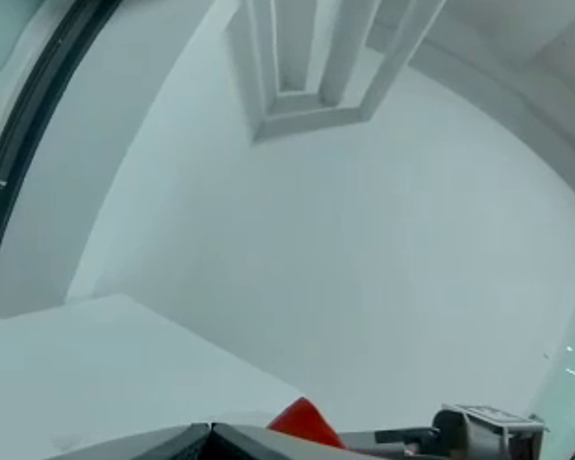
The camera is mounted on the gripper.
The spot at <275, 247> is at a depth of 4.8 feet.
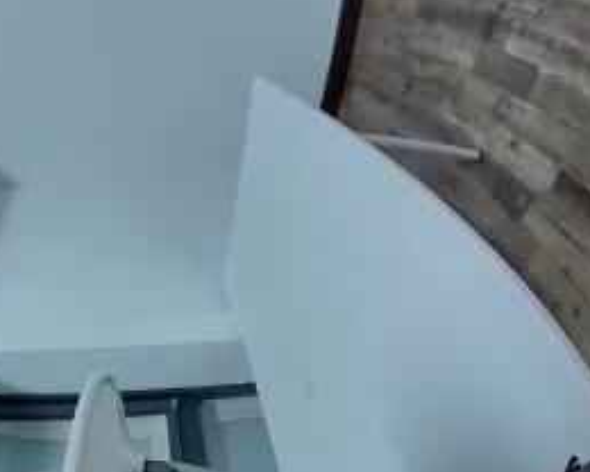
The spot at <312, 110> is at a depth of 1.9 feet.
